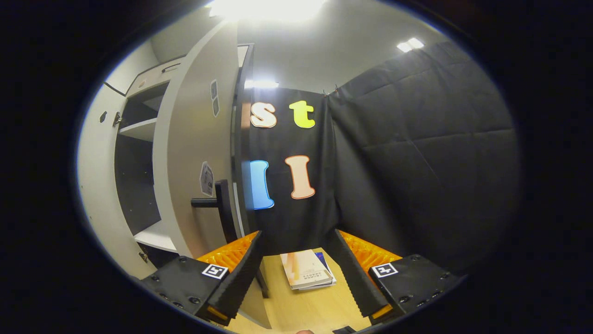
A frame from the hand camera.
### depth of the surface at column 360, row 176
0.850 meters

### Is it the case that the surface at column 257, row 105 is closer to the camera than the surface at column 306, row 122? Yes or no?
yes

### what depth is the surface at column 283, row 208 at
0.850 meters

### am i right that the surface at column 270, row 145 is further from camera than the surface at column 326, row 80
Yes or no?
no

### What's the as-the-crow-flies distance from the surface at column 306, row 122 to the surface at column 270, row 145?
0.368 meters

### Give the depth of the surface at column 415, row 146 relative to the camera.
0.511 meters

